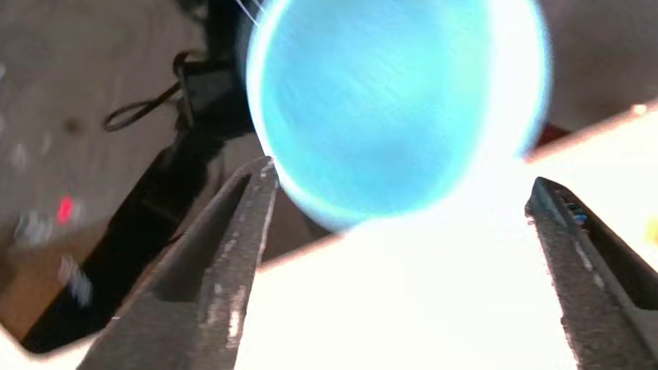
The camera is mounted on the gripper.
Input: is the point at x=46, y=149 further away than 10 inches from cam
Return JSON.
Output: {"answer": false}
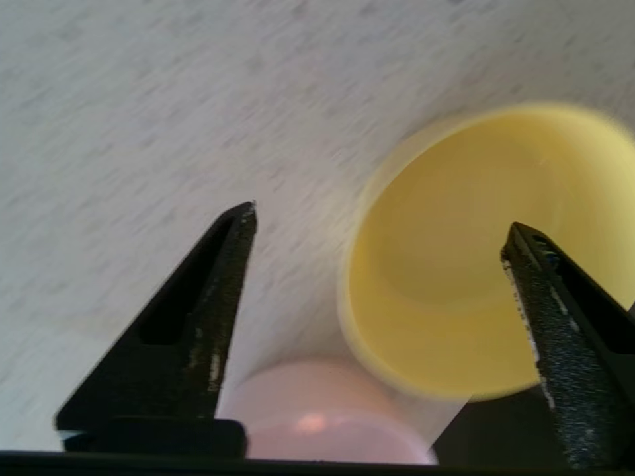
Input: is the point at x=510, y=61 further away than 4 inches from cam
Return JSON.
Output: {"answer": true}
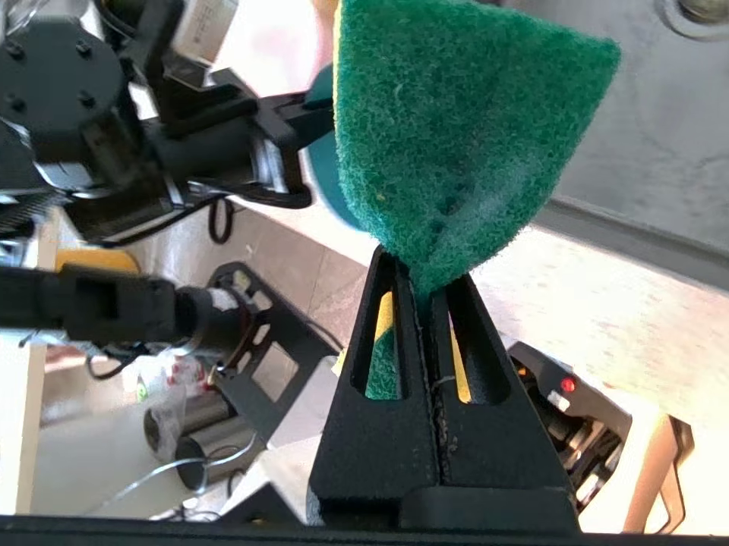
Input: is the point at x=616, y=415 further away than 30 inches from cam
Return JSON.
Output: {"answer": true}
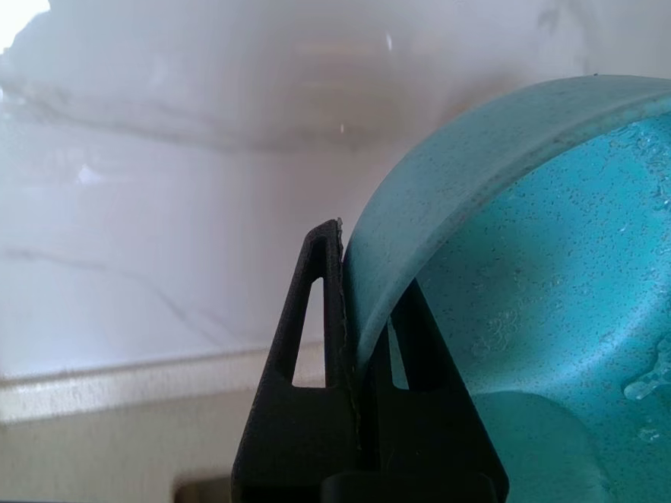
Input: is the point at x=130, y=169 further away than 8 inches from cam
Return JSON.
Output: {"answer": true}
